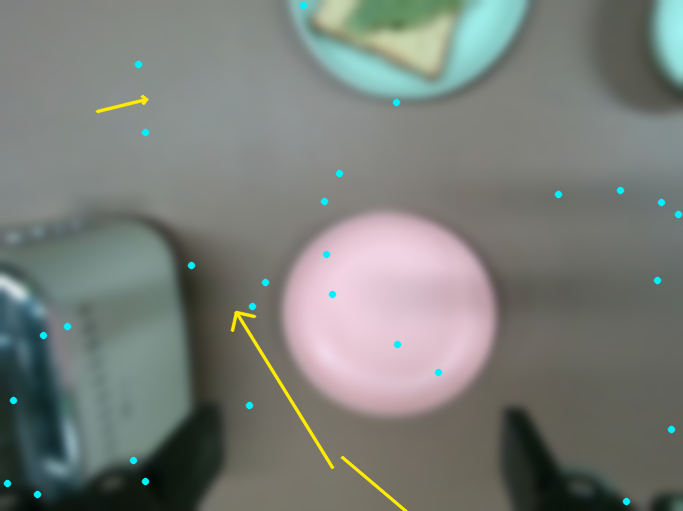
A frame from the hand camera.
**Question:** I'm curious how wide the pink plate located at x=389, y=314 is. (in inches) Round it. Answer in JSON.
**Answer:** {"value_in": 8}

